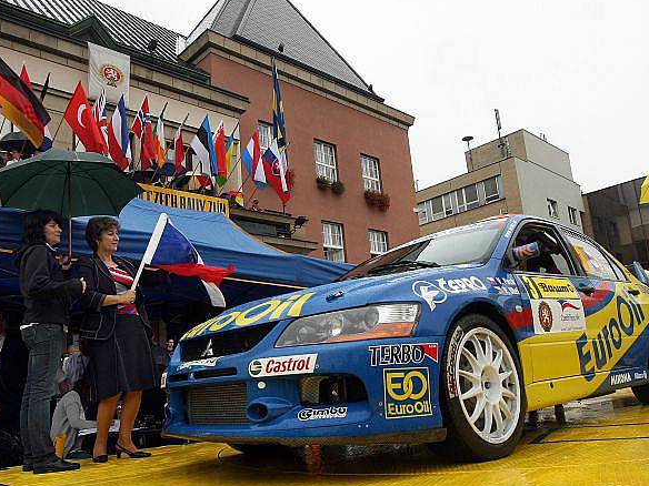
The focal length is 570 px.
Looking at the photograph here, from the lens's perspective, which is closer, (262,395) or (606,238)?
(262,395)

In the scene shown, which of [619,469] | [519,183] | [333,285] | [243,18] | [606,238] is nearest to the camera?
[619,469]

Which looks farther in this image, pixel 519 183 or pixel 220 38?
pixel 519 183

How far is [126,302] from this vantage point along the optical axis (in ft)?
13.7

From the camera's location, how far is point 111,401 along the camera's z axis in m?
4.11

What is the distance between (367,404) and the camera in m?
2.55

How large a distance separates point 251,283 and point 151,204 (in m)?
1.62

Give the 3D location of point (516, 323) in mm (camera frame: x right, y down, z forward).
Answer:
(1099, 462, 3206)

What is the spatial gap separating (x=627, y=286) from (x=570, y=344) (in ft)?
4.86

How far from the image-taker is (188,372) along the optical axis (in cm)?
310

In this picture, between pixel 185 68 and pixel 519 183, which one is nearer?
pixel 185 68

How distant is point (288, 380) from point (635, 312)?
10.9 ft

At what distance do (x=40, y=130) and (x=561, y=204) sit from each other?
40.2m

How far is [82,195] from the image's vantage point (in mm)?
5156

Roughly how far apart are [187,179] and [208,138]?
118cm

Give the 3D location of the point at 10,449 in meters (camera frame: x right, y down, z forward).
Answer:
(-2.86, 1.90, 5.43)

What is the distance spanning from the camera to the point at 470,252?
3.56 metres

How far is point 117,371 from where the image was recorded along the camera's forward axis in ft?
13.6

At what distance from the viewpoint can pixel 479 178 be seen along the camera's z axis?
41003 mm

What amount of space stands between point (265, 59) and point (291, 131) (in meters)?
2.56

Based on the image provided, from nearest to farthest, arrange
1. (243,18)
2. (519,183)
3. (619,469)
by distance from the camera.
(619,469), (243,18), (519,183)

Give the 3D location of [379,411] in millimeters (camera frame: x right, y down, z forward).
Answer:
(245, 748, 2518)

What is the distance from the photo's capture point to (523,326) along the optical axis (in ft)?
10.7
